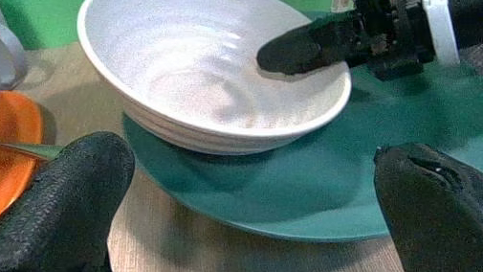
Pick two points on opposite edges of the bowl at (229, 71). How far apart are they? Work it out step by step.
Physical span ≈ 13.9 cm
Opposite edges: (77, 20), (341, 109)
Span in pixels = √((341 - 77)² + (109 - 20)²) = 279 px
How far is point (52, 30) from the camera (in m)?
0.381
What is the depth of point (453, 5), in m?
0.189
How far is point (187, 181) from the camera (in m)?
0.202
